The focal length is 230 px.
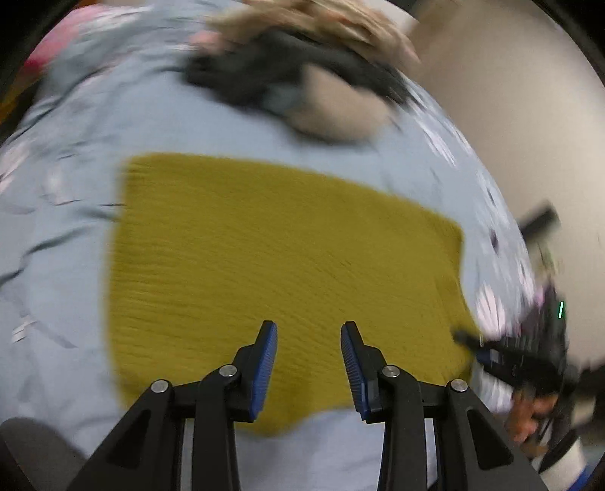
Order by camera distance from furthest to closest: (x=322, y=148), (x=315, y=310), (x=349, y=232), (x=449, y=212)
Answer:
1. (x=449, y=212)
2. (x=322, y=148)
3. (x=349, y=232)
4. (x=315, y=310)

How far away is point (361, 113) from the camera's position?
27.7 centimetres

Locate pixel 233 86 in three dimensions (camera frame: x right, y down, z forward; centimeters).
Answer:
(-10.6, -26.5, 25.9)

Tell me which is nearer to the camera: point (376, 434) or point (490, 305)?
point (376, 434)

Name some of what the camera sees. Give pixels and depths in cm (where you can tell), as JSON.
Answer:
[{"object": "light blue bedsheet", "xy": [68, 246]}, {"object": "mustard-yellow knitted sweater", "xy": [272, 264], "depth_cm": 20.2}]

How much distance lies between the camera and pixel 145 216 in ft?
0.58

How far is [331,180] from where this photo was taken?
0.814 ft

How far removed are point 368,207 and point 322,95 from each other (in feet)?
0.49

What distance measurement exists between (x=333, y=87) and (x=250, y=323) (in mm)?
297

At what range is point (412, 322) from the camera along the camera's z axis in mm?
232

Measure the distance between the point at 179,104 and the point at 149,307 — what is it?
11.64 inches

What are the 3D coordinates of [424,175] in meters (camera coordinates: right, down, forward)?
(0.219, -0.164, 0.365)

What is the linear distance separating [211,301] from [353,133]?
286mm

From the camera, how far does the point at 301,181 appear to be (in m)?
0.23

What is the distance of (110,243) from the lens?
0.16m

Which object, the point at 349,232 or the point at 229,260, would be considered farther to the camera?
the point at 349,232

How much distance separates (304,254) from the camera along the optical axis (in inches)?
8.46

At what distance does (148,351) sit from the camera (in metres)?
0.14
